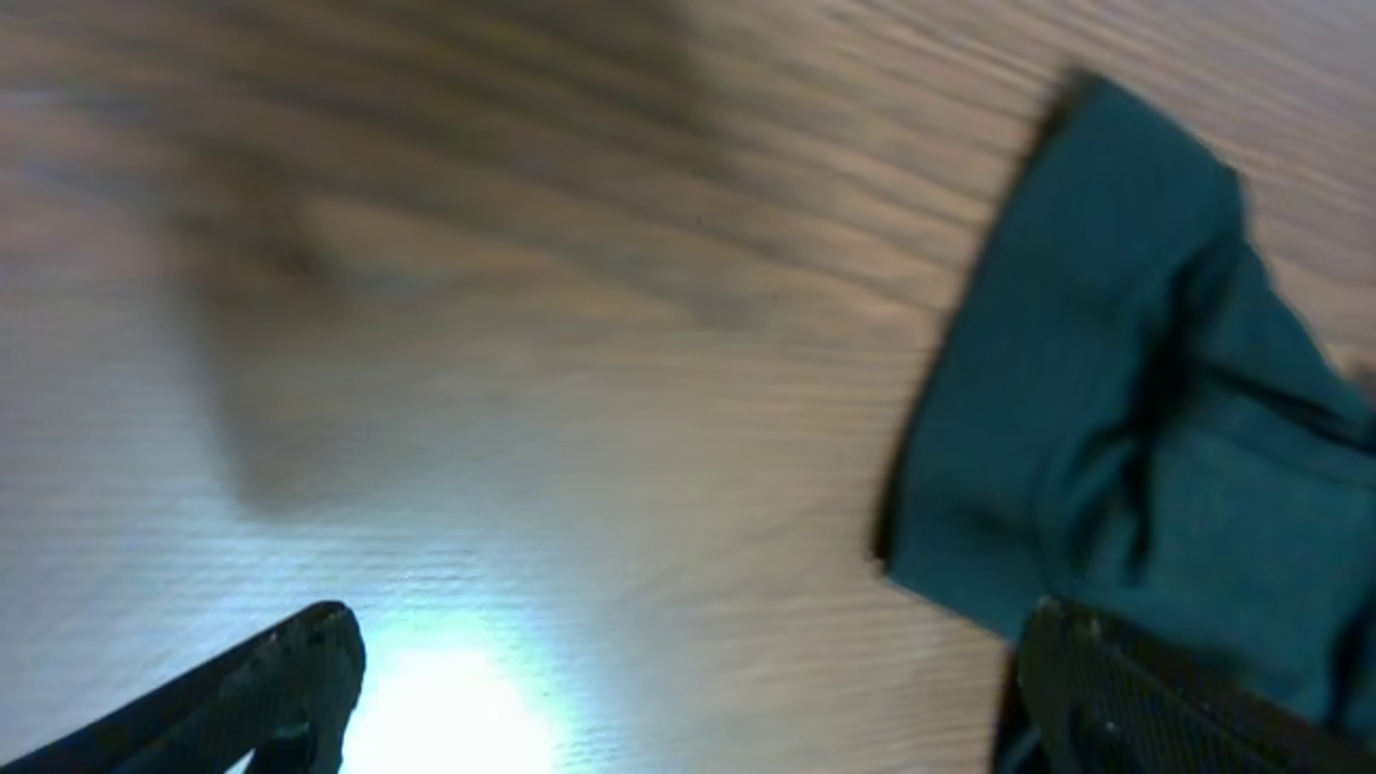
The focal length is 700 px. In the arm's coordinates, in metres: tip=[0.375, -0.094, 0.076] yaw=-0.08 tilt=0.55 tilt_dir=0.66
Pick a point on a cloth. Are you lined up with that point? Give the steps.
Cloth: pixel (1134, 474)
Where the gripper would land: (545, 494)
Gap right in the picture ≈ 0.205 m
Gap up in the picture ≈ -0.008 m, after correcting for the viewing angle (in raw pixels, the point is above the landing spot)
Picture right, in the arm's axes = (cos(yaw), sin(yaw)) = (cos(-0.08), sin(-0.08)) = (0.997, -0.080)
Picture up, in the arm's axes = (-sin(yaw), cos(yaw)) = (0.080, 0.997)
Move = gap right · picture right + gap up · picture up = 0.205 · (0.997, -0.080) + (-0.008) · (0.080, 0.997) = (0.204, -0.024) m
Target = tip + move = (0.375, -0.094) + (0.204, -0.024) = (0.579, -0.118) m
Distance to move = √(0.204² + (-0.024)²) = 0.205 m
Lined up (within 0.02 m)? 0.205 ≥ 0.02, so no
